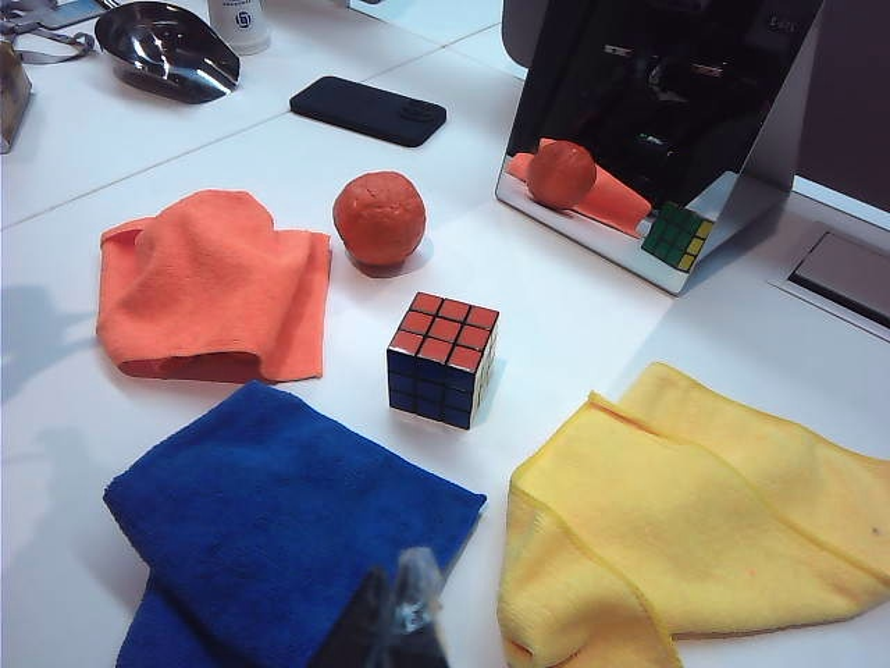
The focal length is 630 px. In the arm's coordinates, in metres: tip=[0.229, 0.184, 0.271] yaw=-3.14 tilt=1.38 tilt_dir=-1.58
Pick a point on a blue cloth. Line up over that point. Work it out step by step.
Blue cloth: pixel (278, 515)
Where the gripper would land: below the picture
Error right in the picture ≈ -0.078 m
Error up in the picture ≈ 0.135 m
Picture right, in the arm's axes = (cos(yaw), sin(yaw)) = (cos(-3.14), sin(-3.14)) = (-1.000, -0.002)
Picture up, in the arm's axes = (-sin(yaw), cos(yaw)) = (0.002, -1.000)
Move = error right × picture right + error up × picture up = -0.078 × (-1.000, -0.002) + 0.135 × (0.002, -1.000) = (0.078, -0.135) m
Goal = tip + move = (0.229, 0.184) + (0.078, -0.135) = (0.307, 0.049) m
Distance to move = √(0.078² + (-0.135)²) = 0.156 m
Lined up before the move (within 0.02 m)? 0.156 ≥ 0.02, so no
